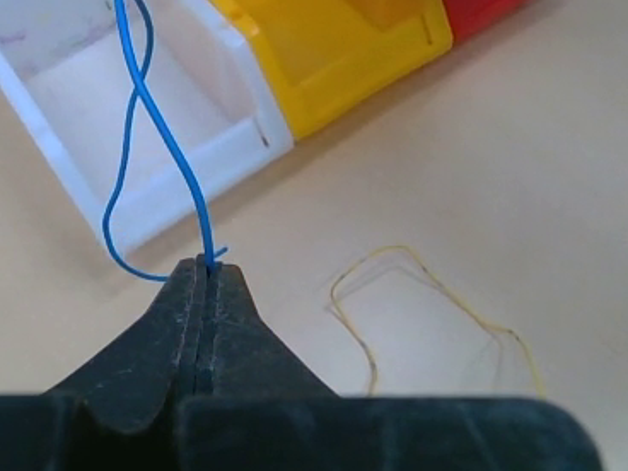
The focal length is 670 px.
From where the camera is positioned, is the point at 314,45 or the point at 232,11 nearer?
the point at 232,11

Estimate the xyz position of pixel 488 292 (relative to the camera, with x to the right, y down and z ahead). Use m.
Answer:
(0.094, 0.031, 0.380)

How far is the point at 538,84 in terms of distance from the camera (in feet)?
1.45

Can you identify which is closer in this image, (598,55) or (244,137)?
(244,137)

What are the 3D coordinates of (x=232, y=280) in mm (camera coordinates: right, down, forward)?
(-16, 8, 126)

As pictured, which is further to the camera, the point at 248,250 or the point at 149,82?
the point at 149,82

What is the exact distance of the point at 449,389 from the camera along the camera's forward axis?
0.36 m

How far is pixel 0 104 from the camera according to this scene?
1.375 feet

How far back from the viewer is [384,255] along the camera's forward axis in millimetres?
386

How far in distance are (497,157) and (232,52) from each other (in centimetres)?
17.4

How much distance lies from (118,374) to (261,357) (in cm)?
1.9

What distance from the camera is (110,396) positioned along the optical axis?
75 mm

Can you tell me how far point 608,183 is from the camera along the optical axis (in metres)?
0.41

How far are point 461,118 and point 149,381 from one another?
1.231 feet

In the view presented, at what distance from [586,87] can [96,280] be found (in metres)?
0.33

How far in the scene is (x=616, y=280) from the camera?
38.6 cm

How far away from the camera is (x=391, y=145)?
1.368 ft

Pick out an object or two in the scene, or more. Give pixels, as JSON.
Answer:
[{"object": "loose yellow cable", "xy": [439, 284]}]
